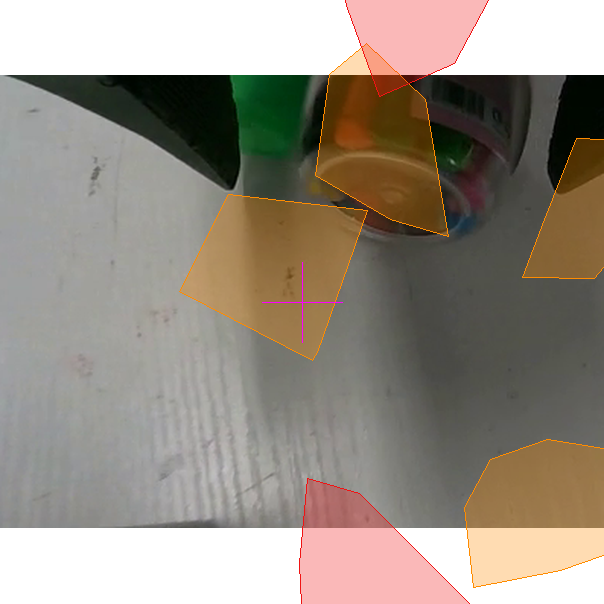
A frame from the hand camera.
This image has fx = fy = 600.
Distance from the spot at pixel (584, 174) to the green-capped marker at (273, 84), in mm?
78
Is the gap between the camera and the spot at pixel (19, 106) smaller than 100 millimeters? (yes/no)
No.
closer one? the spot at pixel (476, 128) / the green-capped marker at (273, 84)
spot at pixel (476, 128)
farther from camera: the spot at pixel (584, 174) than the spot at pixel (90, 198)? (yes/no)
No.
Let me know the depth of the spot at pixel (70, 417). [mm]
142
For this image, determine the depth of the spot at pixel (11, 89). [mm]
176
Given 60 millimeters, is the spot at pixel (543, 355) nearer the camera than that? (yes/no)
No.
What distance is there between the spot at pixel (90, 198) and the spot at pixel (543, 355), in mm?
120
